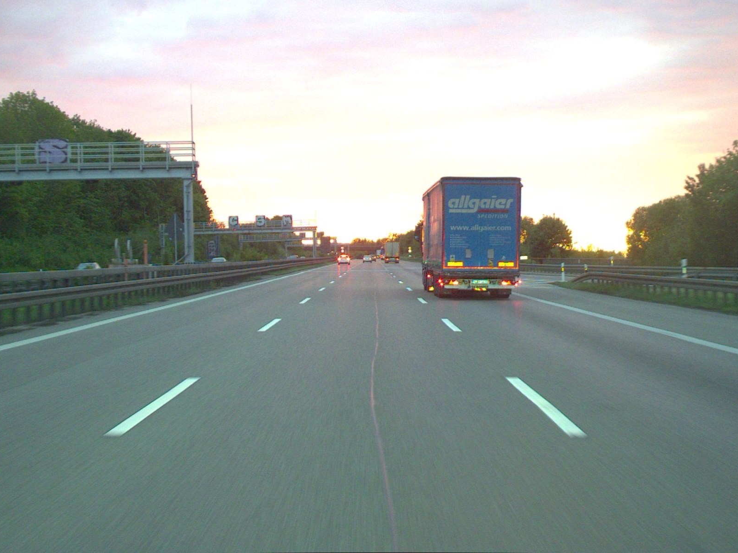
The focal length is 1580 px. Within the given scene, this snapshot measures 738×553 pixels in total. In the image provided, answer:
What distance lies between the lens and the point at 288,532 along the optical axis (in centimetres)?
862

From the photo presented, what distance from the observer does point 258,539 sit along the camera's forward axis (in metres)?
8.43

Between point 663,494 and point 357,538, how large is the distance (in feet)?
8.03

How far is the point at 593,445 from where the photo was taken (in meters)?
12.6

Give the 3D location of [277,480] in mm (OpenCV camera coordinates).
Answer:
(-615, 1359, 10617)

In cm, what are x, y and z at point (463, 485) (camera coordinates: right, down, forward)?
(63, 137, 1042)

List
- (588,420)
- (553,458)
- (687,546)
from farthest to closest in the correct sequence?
1. (588,420)
2. (553,458)
3. (687,546)

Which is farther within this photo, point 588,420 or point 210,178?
point 210,178

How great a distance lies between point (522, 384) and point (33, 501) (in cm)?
952

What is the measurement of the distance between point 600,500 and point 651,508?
1.20ft

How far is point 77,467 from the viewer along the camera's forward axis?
1116 cm

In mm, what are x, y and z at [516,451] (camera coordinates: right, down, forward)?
(1140, 1347, 12230)

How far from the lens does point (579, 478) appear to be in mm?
10854

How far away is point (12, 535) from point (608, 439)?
19.6 feet

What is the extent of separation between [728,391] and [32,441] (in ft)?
26.4

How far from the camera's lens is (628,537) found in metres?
8.52

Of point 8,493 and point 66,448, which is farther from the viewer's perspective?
point 66,448

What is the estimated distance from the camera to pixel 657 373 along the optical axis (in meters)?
20.0

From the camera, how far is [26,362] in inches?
876

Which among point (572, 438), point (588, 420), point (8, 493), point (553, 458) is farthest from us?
point (588, 420)

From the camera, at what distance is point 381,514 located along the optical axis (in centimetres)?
919

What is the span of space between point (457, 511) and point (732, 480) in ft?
7.77

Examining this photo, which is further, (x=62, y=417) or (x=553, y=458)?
(x=62, y=417)
